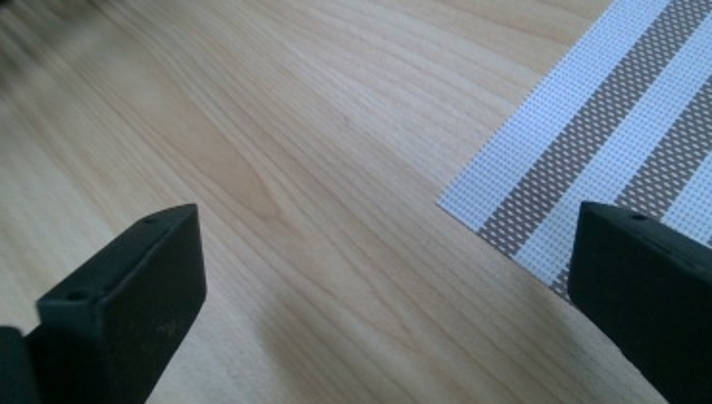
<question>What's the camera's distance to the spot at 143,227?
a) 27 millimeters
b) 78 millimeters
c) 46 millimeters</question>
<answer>b</answer>
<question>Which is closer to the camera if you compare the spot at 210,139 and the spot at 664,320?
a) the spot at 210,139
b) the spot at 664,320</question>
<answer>b</answer>
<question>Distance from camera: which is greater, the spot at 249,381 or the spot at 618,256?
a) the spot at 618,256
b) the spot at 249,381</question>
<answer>b</answer>
